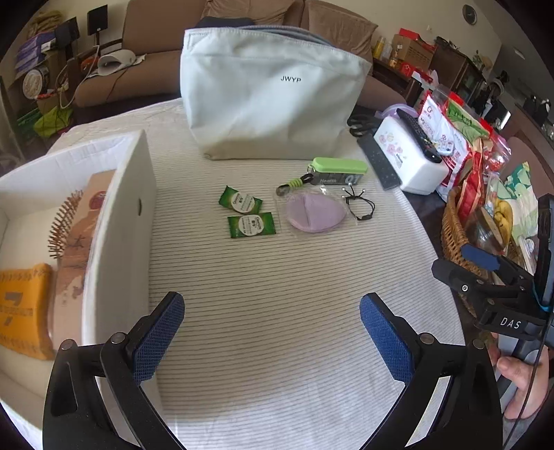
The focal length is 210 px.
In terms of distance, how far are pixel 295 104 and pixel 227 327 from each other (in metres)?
0.31

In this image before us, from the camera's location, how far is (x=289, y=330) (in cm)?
20.6

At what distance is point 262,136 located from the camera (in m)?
0.30

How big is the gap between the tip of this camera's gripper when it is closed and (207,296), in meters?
0.11

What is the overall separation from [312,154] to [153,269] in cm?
30.8

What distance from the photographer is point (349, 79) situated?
270 mm

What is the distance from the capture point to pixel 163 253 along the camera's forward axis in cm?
22.4

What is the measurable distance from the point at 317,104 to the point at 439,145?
0.27 m

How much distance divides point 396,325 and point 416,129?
0.42 m

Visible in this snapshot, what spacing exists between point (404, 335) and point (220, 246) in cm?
21.4

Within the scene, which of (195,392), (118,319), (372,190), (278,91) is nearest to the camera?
(118,319)

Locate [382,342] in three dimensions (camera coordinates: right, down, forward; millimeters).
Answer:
(48, 50, 75)

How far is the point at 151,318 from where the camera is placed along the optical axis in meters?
0.07

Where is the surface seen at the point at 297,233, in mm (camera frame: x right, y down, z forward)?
(32, 5, 276)

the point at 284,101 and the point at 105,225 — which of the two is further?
the point at 284,101

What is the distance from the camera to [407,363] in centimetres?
5.4

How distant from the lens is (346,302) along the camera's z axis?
9.21 inches

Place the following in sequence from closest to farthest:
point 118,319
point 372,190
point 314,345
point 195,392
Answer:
1. point 118,319
2. point 195,392
3. point 314,345
4. point 372,190

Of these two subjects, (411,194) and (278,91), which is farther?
(411,194)

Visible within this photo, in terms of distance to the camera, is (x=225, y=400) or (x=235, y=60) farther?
(x=235, y=60)

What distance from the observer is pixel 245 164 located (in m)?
0.33

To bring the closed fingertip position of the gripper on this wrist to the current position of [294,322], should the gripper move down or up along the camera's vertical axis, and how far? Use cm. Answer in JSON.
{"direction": "down", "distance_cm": 6.4}

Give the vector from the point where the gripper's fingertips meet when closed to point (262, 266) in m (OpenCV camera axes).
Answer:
(-0.011, 0.008, 0.111)

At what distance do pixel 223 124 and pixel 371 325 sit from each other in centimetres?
31.6

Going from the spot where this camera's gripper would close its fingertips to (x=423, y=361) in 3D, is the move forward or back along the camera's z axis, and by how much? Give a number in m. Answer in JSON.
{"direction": "back", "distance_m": 0.082}

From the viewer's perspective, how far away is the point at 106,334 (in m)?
0.09

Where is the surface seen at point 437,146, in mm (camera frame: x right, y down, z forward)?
(334, -170, 313)
